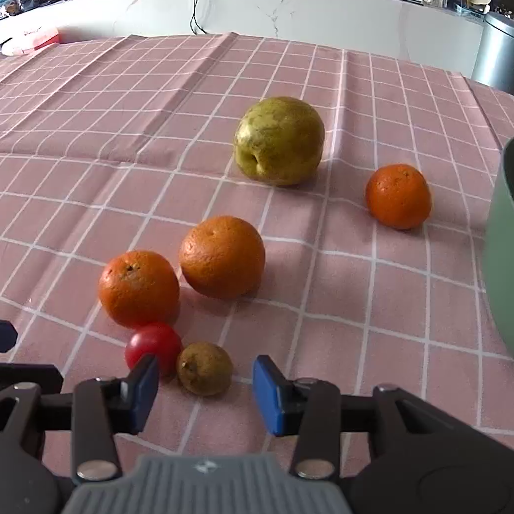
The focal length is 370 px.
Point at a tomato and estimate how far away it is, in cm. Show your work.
Location: (158, 340)
Edges: (129, 341), (179, 354)
Size in the image = √((179 - 129)² + (354 - 341)²) = 52 px
True size ≈ 2.5 cm
Depth = focal length · true size / size in the image = 370 · 2.5 / 52 = 17.8 cm
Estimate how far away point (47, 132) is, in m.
0.348
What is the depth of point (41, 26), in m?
1.571
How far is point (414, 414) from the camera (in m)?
0.071
